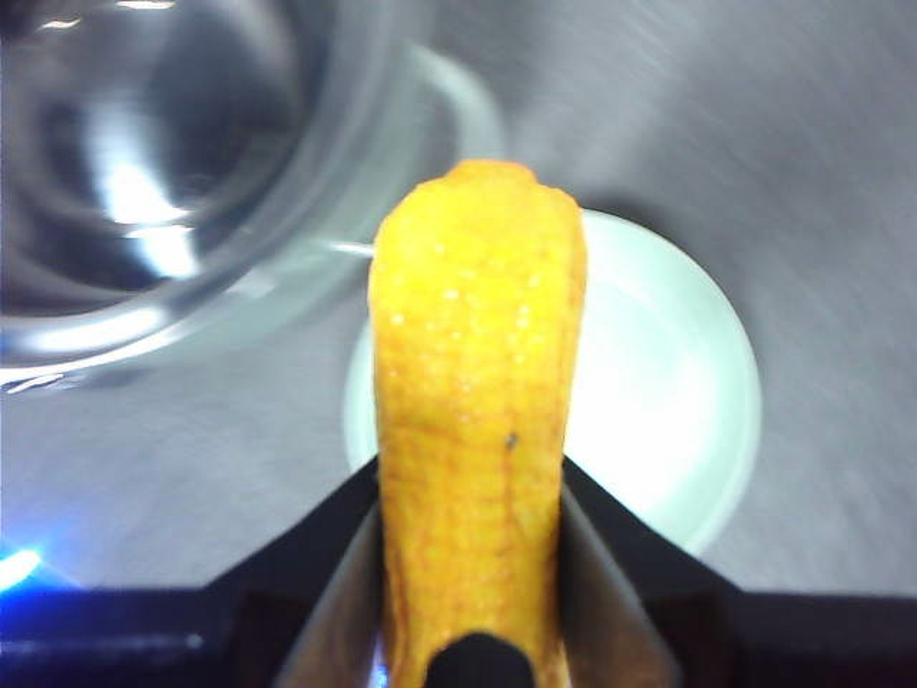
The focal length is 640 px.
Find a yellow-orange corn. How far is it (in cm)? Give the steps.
Position in the image: (479, 265)
Opposite edges: (477, 161), (477, 631)
Span in the image = 631 - 161 = 470 px
Actual span: about 7.4 cm
Distance from the camera = focal length * actual span / span in the image = 640 * 7.4 / 470 = 10.1 cm
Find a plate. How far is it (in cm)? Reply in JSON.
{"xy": [664, 426], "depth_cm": 34.6}
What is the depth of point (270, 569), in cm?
8.4
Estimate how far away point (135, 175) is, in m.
0.323
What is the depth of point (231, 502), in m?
0.344
